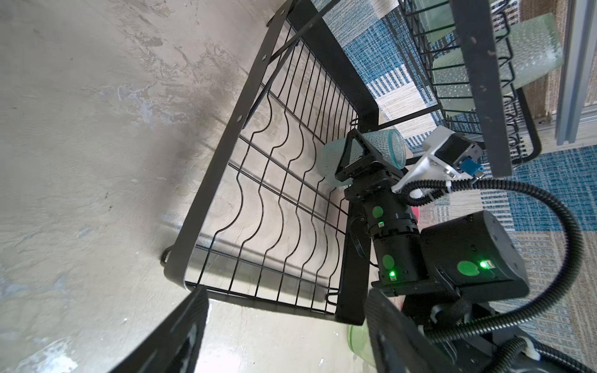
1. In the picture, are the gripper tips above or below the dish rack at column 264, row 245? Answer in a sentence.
The gripper tips appear below the dish rack at column 264, row 245 in the picture.
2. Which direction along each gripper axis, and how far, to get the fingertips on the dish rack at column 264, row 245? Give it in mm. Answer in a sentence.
Measured from the fingertips in gripper coordinates, the dish rack at column 264, row 245 lies 28mm to the left, 114mm down and 157mm forward.
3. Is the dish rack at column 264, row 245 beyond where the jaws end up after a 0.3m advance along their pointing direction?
no
